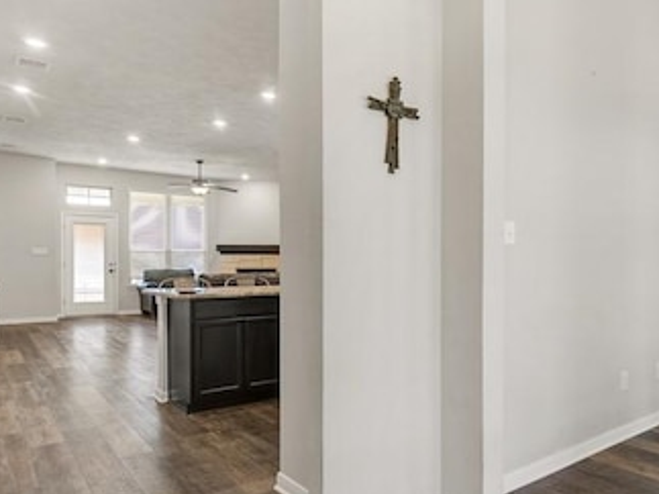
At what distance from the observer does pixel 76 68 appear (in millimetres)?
5874

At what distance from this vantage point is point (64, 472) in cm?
312

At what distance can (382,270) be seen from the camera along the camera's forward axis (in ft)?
7.02

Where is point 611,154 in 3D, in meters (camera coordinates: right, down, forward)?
(1.72, -0.57, 3.00)

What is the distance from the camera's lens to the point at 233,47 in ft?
16.7

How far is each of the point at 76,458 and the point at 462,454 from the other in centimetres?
235

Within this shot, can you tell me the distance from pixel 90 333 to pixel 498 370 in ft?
26.3

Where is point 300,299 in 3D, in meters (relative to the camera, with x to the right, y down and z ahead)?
(-0.10, 0.24, 2.44)

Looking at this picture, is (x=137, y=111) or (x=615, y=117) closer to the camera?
(x=615, y=117)

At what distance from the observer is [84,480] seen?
2990 millimetres

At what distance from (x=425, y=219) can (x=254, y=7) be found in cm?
278

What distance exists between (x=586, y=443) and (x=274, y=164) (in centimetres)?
885

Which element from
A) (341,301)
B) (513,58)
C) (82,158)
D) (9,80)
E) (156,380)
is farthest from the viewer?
(82,158)

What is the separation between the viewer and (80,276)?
452 inches

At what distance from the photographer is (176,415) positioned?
13.6ft

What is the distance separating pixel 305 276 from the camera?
2253 millimetres

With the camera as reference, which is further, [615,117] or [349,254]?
[615,117]

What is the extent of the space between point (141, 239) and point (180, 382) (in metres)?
8.32

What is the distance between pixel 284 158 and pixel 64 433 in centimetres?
245

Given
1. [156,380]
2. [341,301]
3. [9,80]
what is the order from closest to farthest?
[341,301] → [156,380] → [9,80]

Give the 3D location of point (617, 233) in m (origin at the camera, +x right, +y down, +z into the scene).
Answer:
(1.78, -0.08, 2.99)

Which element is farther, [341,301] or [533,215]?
[533,215]

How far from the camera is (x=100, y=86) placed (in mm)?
6431
